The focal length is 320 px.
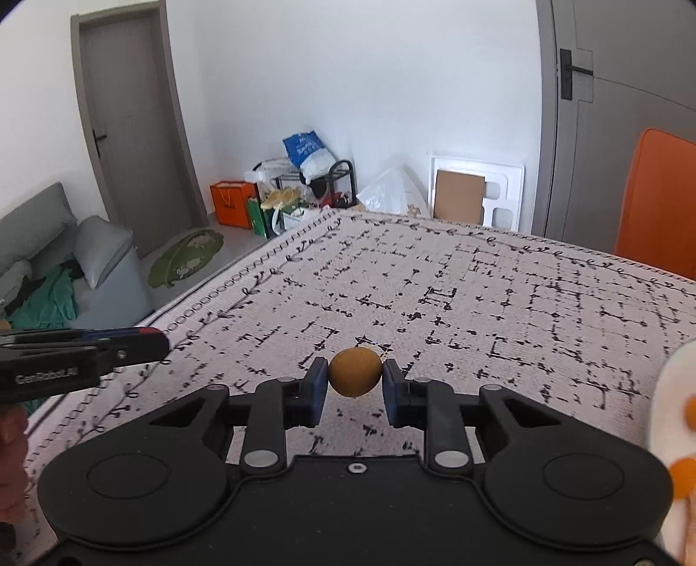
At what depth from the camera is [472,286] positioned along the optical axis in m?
0.270

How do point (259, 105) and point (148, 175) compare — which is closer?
point (259, 105)

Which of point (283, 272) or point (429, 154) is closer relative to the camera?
point (283, 272)

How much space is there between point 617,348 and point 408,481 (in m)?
0.228

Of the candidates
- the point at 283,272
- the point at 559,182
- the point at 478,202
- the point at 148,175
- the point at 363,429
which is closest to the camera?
the point at 363,429

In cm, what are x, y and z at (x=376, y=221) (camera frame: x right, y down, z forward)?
(2.3, -8.4, 40.5)

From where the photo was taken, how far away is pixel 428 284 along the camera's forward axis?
0.917ft

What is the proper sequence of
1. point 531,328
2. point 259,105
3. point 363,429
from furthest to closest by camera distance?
point 259,105, point 531,328, point 363,429

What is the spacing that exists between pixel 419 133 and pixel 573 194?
31.79 inches

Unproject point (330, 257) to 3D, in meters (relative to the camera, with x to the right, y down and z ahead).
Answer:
(-0.028, -0.032, 0.338)

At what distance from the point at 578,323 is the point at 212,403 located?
252 mm

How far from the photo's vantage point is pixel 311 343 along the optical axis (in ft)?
0.758

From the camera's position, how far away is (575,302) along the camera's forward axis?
0.230m

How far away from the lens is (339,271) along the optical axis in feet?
1.028

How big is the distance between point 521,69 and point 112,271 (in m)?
2.017

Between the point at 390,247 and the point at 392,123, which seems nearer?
the point at 390,247

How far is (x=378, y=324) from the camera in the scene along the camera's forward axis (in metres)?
0.242

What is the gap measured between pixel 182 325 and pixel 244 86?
2.173 m

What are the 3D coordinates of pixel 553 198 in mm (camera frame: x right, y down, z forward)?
(910, -413, 1274)

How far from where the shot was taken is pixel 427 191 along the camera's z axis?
1612 millimetres

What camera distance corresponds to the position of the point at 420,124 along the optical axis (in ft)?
4.760

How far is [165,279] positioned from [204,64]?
1641mm

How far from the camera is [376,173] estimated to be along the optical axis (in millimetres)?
1726
